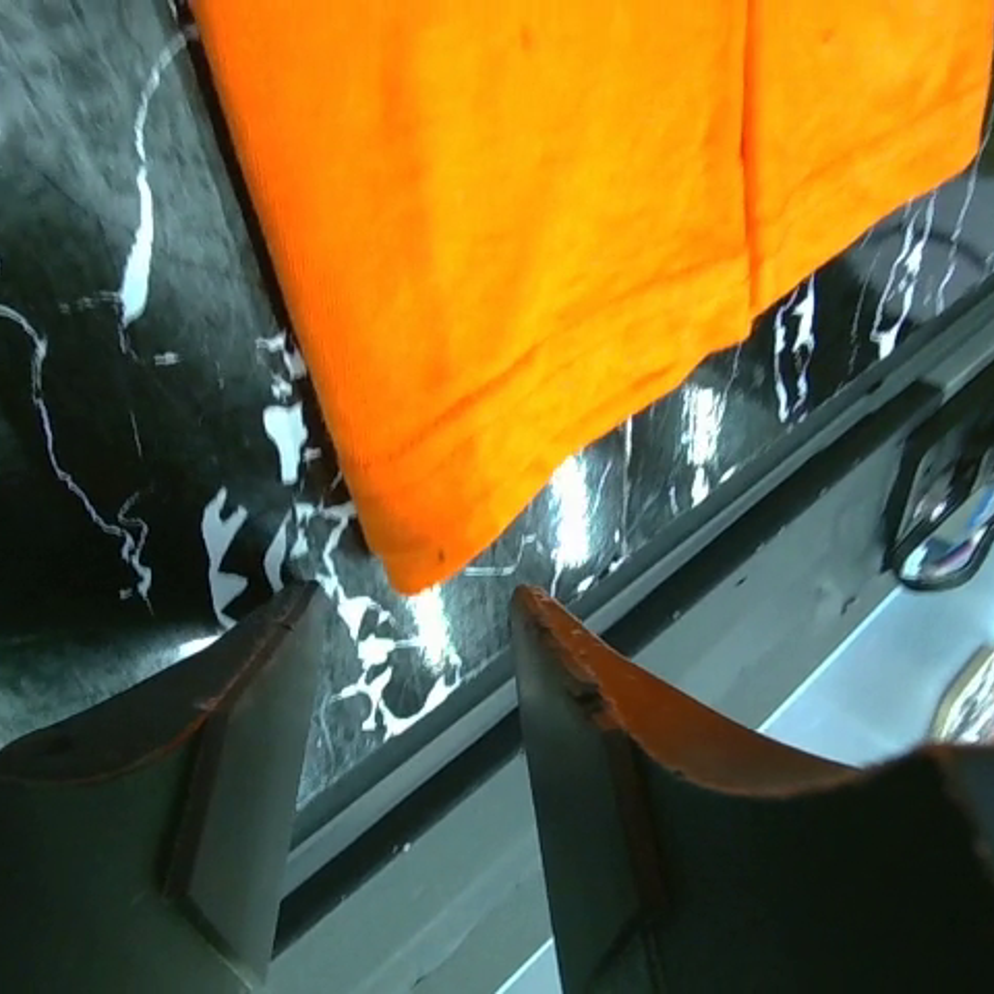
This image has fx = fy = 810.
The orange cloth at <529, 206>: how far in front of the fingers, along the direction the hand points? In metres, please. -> roughly 0.044 metres
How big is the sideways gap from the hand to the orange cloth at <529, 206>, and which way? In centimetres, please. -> right 2.0 centimetres
